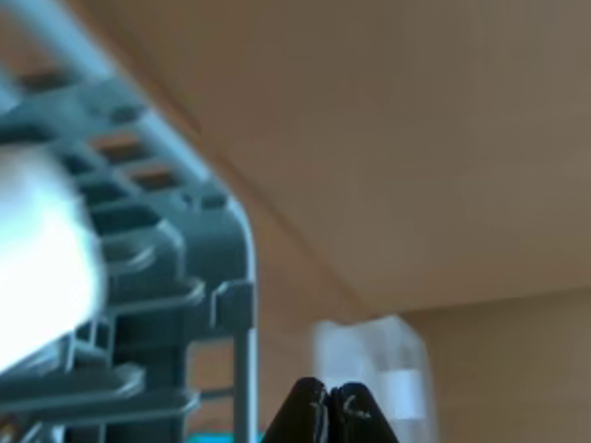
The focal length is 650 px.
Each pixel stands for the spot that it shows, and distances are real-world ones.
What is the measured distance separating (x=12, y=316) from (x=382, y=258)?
0.863 metres

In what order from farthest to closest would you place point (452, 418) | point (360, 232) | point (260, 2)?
point (452, 418) > point (360, 232) > point (260, 2)

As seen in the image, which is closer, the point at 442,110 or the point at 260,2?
the point at 260,2

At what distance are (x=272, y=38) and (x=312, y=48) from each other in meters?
0.033

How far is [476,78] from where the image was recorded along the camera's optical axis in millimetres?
542

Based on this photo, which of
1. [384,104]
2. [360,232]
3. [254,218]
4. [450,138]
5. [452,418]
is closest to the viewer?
[384,104]

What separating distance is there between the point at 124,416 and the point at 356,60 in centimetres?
32.4

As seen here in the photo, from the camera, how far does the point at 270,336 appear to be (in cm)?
70.6

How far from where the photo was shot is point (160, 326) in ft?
1.264

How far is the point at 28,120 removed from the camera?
0.929ft

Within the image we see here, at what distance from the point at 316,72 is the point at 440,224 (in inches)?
16.51

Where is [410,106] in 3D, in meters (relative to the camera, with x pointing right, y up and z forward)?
(0.105, 0.105, 0.583)

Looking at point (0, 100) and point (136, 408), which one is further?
point (136, 408)

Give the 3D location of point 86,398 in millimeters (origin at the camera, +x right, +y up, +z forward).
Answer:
(-81, -68, 261)

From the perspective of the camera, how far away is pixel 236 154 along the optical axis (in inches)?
26.24

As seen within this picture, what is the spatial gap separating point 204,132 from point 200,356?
29.1cm

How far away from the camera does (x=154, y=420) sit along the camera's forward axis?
362mm

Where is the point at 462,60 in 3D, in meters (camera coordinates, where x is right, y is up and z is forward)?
(0.136, 0.131, 0.515)

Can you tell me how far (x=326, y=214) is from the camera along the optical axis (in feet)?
2.715

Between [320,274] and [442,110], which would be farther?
[320,274]

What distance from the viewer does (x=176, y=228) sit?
0.385 m

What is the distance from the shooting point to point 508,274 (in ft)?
3.704

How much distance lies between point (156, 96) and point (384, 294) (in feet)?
2.582
